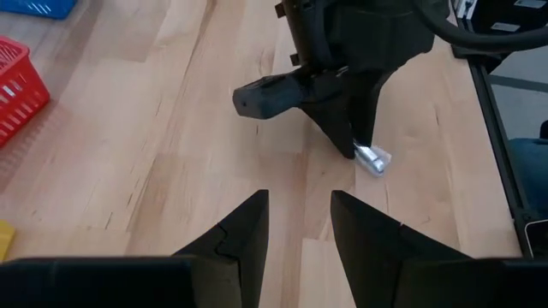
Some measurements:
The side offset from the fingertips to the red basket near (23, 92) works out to 23.0 cm to the left.
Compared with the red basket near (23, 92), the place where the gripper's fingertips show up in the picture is lower.
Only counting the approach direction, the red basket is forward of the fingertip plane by 14.5 cm.
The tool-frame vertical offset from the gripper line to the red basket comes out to 2.7 cm up.
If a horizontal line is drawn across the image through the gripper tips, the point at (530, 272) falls below it.
